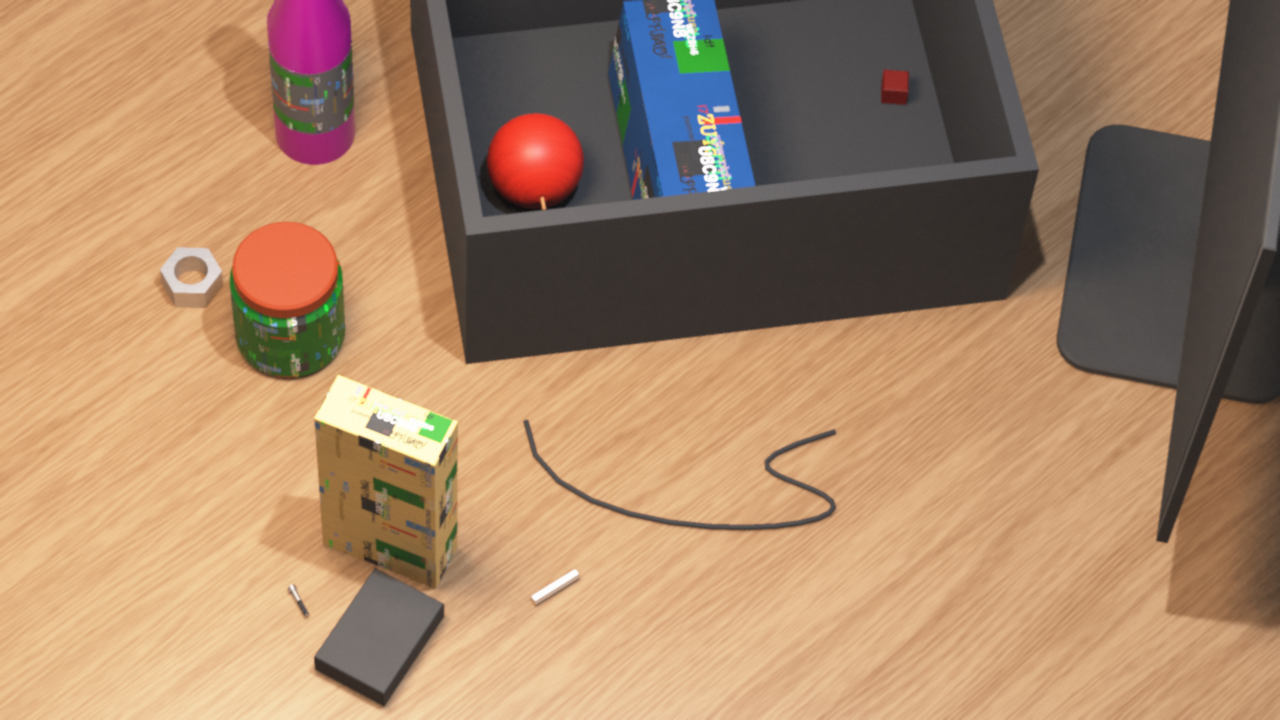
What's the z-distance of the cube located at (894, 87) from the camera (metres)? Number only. 2.62
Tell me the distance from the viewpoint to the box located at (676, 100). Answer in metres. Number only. 2.51
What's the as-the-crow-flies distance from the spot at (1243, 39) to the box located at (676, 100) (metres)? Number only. 0.41
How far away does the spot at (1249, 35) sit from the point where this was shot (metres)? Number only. 2.36
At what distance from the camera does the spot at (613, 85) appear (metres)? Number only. 2.61
